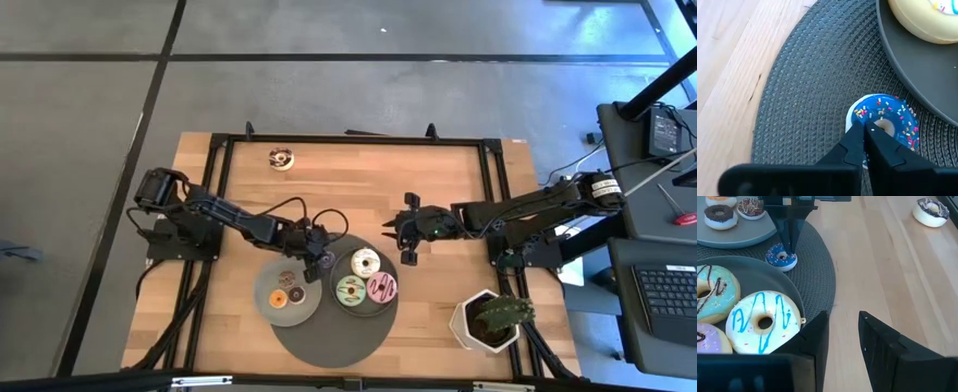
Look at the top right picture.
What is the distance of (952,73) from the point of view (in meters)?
0.129

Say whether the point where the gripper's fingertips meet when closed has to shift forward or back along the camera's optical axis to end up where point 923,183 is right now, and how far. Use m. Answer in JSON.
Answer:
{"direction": "back", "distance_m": 0.073}

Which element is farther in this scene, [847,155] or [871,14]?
[871,14]

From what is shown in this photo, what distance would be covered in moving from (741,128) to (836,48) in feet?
0.285

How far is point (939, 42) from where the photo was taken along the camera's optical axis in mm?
121

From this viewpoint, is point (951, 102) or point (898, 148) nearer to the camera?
point (898, 148)

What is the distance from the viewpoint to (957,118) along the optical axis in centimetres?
11.6

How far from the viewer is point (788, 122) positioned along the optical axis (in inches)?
4.75

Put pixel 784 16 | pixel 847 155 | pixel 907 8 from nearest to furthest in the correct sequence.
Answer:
pixel 847 155, pixel 907 8, pixel 784 16

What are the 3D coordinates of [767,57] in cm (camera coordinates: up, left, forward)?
(3.0, 4.3, 13.3)

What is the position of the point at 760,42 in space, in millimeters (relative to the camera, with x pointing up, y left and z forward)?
(41, 49, 135)

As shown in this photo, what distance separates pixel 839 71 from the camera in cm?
13.0

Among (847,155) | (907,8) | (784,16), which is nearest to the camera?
(847,155)

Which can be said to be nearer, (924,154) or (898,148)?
(898,148)

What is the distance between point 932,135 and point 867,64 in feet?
0.232

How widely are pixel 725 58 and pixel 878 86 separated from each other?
0.368ft

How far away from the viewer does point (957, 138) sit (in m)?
0.122

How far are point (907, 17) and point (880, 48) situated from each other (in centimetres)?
2.9

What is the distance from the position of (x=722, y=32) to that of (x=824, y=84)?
85 mm

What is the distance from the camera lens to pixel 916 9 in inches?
4.24

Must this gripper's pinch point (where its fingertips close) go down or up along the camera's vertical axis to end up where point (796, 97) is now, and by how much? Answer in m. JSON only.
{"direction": "up", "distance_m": 0.020}

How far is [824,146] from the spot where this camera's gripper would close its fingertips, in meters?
0.026

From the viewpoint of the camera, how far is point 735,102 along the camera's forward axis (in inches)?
4.92

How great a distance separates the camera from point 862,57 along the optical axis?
0.436 ft

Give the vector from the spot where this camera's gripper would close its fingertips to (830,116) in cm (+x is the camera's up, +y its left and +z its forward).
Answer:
(0.7, 1.8, 1.4)

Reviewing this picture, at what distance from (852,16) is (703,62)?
115 mm

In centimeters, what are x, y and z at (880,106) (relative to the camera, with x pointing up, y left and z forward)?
(-0.5, -3.3, 10.7)
